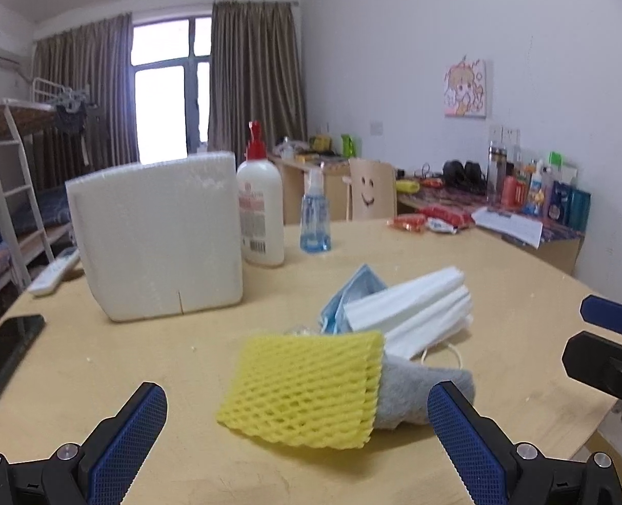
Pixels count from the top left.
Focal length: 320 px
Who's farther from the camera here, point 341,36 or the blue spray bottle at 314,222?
point 341,36
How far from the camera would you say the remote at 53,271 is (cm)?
38.4 cm from the camera.
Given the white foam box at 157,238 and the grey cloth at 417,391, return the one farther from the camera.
Probably the white foam box.
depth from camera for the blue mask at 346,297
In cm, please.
Somewhere near 29.2 cm.
